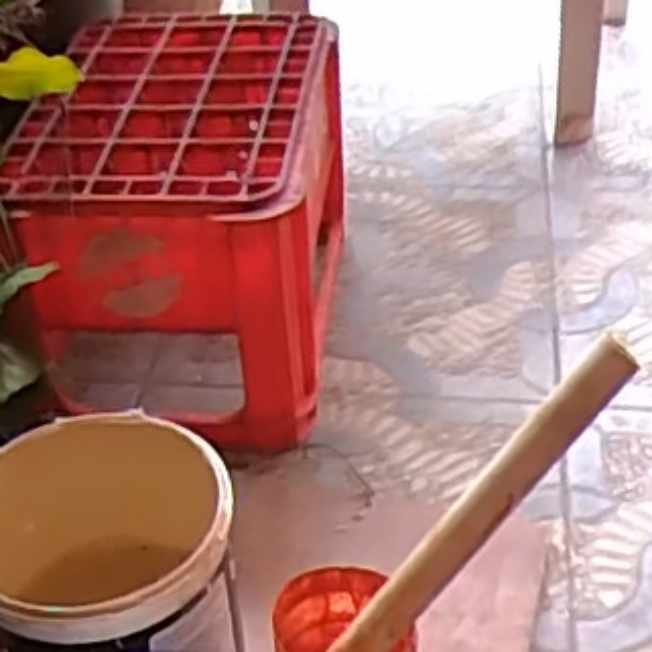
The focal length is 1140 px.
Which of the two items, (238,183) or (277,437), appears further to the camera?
(277,437)

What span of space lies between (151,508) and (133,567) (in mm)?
55

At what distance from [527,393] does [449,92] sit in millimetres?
735

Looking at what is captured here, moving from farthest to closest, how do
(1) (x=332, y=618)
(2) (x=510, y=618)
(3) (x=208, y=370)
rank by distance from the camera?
(3) (x=208, y=370), (2) (x=510, y=618), (1) (x=332, y=618)

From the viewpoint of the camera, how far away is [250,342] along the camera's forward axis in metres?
0.958

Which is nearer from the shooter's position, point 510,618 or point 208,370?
point 510,618

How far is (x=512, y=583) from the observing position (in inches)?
35.19

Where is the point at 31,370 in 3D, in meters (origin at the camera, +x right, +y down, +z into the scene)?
(-0.228, 0.035, 0.872)

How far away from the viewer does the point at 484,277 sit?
1.227 metres

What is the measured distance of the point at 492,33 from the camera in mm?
1618

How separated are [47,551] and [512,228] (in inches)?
27.14

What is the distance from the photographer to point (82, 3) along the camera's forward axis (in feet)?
3.830

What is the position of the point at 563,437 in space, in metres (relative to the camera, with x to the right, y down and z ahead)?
(0.103, 0.049, 0.504)

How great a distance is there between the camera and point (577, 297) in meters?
1.198

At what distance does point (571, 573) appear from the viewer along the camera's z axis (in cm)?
90.6

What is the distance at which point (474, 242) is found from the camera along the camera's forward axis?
1279 mm

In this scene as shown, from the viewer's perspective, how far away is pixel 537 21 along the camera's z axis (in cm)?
160.0

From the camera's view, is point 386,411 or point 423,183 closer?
point 386,411

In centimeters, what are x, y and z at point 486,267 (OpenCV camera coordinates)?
(17.2, -6.3, 124.3)

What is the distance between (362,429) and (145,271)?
0.264m

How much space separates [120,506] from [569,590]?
35.4cm

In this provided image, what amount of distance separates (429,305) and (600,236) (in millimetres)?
226

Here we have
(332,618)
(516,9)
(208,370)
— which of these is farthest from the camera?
(516,9)
